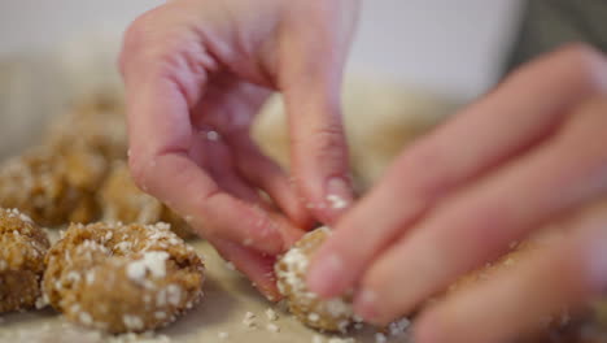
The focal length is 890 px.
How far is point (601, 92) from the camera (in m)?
0.188
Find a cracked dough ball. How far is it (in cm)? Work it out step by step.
Location: (122, 277)
Endpoints: (44, 274), (202, 278)
Size in pixels = √((202 − 44)² + (278 − 274)²) = 158 px
Real size ≈ 4.0 cm
Distance from the camera = focal length × real size ÷ size in pixels = 890 × 4.0 ÷ 158 = 22.5 cm
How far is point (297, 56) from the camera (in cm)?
26.5
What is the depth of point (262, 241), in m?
0.236
